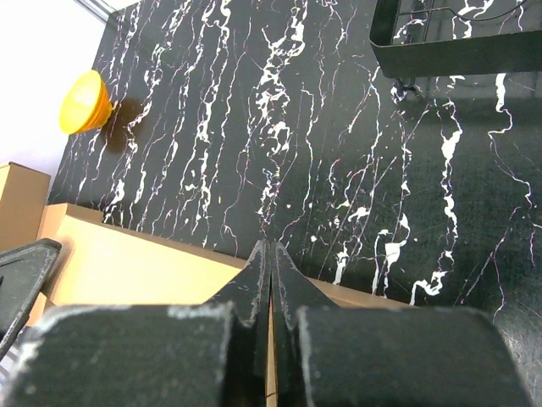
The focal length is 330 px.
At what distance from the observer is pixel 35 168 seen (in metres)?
0.679

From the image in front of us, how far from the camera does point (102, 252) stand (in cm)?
21.9

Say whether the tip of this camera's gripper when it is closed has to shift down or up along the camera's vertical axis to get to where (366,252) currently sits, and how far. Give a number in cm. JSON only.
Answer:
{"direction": "down", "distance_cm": 2.3}

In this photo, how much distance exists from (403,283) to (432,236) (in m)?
0.048

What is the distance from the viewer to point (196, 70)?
20.58 inches

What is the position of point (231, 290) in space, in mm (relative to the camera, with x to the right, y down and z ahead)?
(-12, 23, 91)

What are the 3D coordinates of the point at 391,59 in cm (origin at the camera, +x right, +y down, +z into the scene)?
(10.4, -13.0, 29.1)

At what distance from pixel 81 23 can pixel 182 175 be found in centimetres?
53.5

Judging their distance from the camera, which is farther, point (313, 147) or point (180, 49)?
point (180, 49)

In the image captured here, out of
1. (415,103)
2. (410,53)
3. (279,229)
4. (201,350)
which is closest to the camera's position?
(201,350)

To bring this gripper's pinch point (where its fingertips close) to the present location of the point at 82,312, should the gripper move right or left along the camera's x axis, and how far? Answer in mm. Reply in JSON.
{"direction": "left", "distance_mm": 18}

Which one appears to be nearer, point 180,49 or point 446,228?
point 446,228

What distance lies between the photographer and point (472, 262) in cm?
26.6

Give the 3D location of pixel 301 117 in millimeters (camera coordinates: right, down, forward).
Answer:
(31, -106, 393)

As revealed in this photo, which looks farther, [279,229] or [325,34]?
[325,34]

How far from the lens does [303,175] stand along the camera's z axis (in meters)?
0.370

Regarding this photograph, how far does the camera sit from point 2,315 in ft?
0.724

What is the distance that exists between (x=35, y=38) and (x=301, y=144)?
64.2 centimetres

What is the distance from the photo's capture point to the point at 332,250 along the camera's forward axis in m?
0.330

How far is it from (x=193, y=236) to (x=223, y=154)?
4.50 inches

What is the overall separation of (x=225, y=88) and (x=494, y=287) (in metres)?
0.400

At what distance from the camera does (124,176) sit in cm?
54.9

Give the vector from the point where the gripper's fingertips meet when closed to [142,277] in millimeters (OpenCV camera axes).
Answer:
(-74, 21, 42)

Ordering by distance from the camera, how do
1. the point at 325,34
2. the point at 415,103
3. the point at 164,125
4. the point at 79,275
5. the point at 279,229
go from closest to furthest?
the point at 79,275 < the point at 415,103 < the point at 279,229 < the point at 325,34 < the point at 164,125

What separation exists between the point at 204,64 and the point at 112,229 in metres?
0.376

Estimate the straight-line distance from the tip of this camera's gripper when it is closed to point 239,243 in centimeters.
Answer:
24.6

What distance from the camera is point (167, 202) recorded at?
1.564 ft
